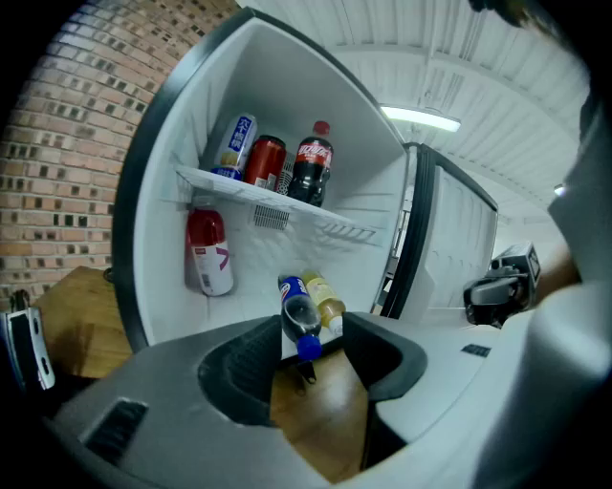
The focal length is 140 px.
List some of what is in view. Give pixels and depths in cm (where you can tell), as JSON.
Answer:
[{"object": "dark blue-capped plastic bottle", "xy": [296, 312]}, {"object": "white fridge floor", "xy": [244, 305], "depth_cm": 27.0}]

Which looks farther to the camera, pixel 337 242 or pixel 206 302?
pixel 337 242

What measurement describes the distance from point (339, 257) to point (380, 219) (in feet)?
0.484

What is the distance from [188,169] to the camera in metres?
0.107

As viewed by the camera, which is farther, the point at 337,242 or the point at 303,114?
the point at 337,242

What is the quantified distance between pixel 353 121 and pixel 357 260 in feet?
1.016

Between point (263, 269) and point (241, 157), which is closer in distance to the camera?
point (241, 157)

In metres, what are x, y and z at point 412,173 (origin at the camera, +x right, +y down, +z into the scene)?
(0.245, -0.165, 0.277)

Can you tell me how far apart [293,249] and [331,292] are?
160mm

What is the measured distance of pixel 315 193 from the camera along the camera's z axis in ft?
0.736

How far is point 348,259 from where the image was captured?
0.372 metres

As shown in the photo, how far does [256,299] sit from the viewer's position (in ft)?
1.004

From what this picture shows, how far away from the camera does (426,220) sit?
9.92 inches

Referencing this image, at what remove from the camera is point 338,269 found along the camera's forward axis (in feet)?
1.291

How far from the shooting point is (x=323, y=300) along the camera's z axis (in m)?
0.296

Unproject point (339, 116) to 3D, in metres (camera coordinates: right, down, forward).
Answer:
(0.060, -0.241, 0.219)

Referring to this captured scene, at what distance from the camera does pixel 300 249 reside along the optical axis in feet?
1.371

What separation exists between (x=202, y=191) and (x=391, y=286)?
16.46 inches
